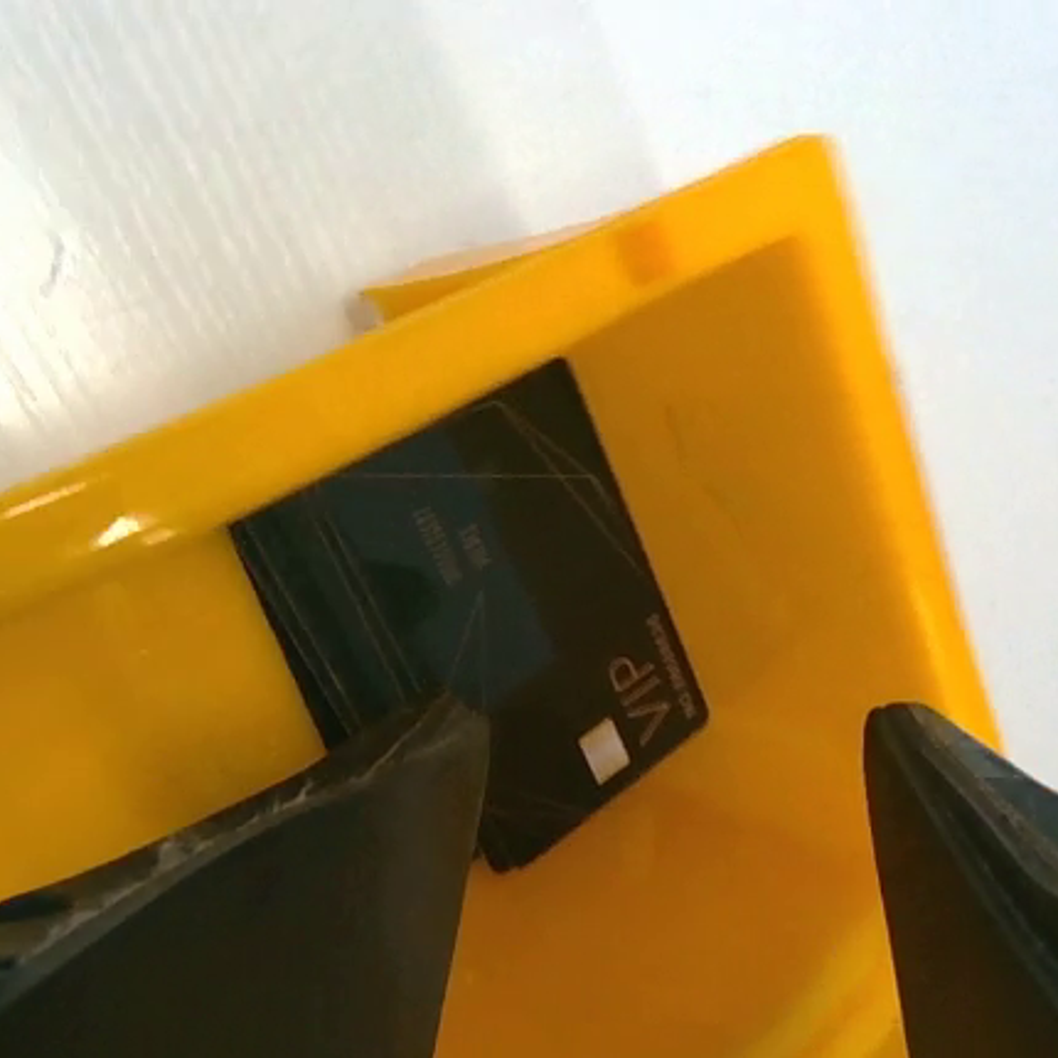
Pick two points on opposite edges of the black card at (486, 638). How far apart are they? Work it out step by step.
Real span ≈ 6.7 cm
Endpoints: (315, 724), (646, 559)
Span in the image = √((646 - 315)² + (724 - 559)²) = 370 px
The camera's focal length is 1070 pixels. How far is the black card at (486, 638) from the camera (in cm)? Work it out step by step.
Distance from the camera = focal length × real span / span in the image = 1070 × 6.7 / 370 = 19.4 cm
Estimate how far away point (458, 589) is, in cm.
18.9
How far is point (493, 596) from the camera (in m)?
0.193
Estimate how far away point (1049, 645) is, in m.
0.330
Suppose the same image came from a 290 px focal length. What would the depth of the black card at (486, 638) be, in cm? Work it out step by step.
Distance from the camera = focal length × real span / span in the image = 290 × 6.7 / 370 = 5.3 cm
